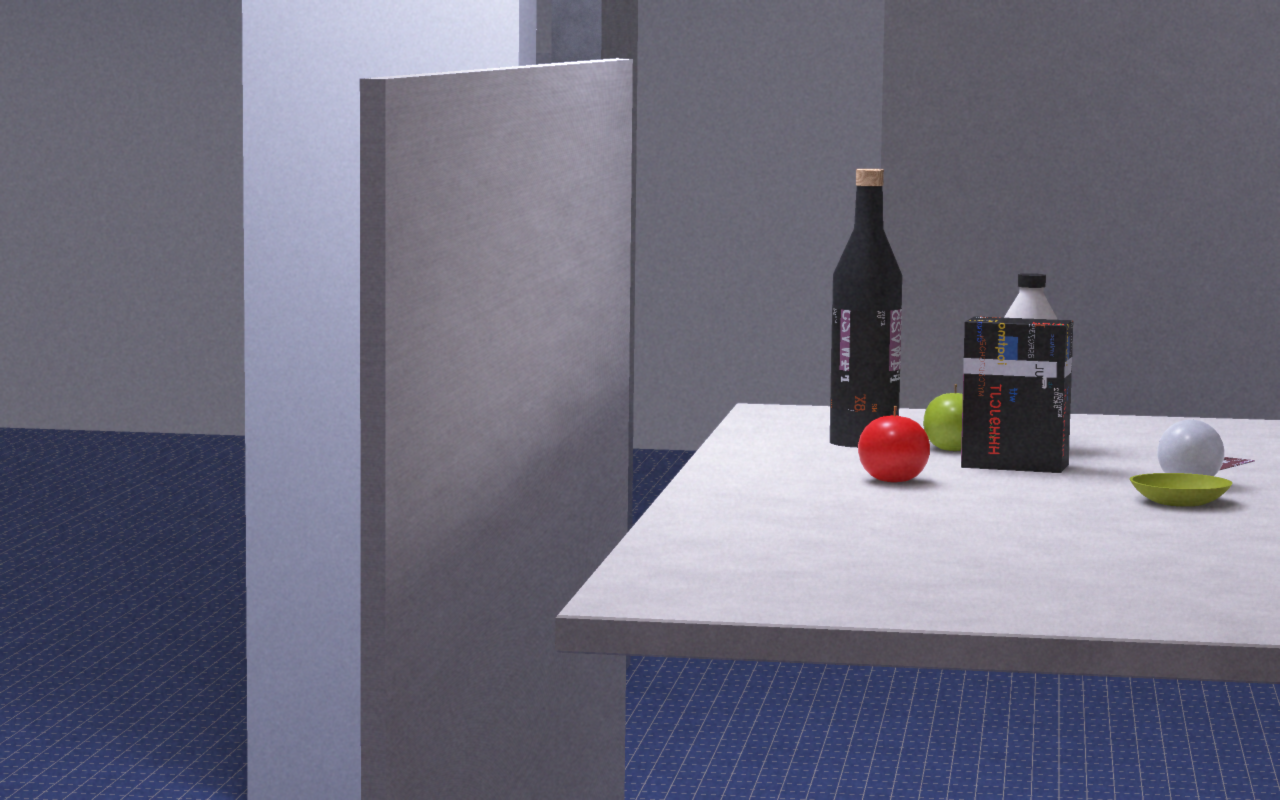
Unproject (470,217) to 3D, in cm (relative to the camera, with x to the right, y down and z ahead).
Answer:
(-14.9, -16.0, 249.5)

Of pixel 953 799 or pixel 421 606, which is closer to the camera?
pixel 421 606

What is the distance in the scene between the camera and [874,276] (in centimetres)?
307.1

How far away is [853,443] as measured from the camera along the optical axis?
3.10 meters

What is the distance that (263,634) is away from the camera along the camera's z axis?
4049 millimetres

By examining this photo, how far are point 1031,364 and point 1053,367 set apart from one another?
0.02m

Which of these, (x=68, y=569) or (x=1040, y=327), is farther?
(x=68, y=569)

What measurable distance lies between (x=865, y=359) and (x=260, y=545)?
4.124 feet

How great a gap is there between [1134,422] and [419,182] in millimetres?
1292

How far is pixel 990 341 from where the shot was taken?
2.94m

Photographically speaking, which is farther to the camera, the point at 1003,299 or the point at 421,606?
the point at 1003,299

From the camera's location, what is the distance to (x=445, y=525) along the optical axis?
2431 mm

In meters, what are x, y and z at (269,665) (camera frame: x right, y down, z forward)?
(-0.529, 0.379, 4.054)

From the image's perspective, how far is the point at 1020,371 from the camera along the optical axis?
2934 mm

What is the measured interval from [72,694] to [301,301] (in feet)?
3.62

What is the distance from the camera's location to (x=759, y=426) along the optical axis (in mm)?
3250

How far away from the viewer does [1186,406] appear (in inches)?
264.50

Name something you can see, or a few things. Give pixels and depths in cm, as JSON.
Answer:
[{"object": "bowl", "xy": [1180, 488], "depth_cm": 271.6}, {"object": "box", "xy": [1016, 394], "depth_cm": 293.9}]
